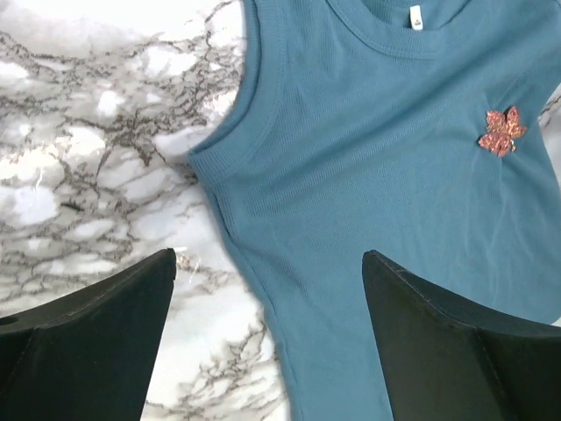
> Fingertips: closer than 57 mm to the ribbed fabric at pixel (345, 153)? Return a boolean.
false
